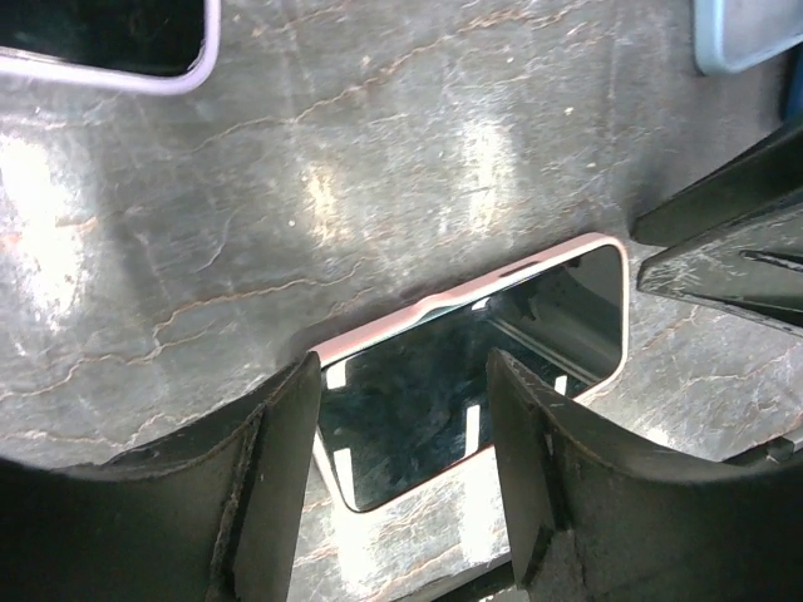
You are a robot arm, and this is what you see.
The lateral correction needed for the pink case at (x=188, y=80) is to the left.
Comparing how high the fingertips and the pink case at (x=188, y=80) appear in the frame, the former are lower.
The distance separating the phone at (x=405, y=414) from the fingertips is 4.5 centimetres.
